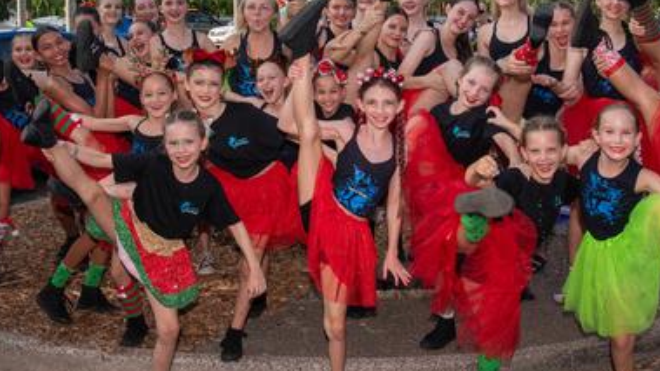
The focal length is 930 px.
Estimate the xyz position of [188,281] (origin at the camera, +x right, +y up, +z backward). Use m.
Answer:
(-0.71, -0.48, -4.72)

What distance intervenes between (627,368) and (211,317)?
257 cm

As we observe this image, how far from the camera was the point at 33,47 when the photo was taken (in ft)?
22.6

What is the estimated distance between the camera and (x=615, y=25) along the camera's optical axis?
6063mm

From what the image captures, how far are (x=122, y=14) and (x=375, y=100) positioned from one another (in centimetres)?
407

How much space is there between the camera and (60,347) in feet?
17.1

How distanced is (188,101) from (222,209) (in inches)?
75.2

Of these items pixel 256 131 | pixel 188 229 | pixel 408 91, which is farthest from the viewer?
pixel 408 91

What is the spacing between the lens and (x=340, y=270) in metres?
4.64

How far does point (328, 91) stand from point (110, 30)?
117 inches

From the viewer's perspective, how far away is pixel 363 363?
5.04m

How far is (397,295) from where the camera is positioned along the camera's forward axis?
6.40 m

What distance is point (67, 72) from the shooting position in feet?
22.9

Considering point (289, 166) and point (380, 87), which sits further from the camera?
point (289, 166)

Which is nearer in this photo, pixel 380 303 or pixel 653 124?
pixel 653 124

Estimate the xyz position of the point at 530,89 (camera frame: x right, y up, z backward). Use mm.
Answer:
(1427, 685, -6679)

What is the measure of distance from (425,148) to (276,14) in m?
2.03

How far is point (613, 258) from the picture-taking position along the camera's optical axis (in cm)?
456

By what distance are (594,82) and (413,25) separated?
1.60 metres

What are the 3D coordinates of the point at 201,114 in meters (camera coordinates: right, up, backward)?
(-0.76, 0.42, -5.48)

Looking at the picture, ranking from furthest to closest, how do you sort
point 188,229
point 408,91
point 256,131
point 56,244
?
point 56,244, point 408,91, point 256,131, point 188,229

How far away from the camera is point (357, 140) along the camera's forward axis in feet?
16.0

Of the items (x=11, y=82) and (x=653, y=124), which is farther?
(x=11, y=82)
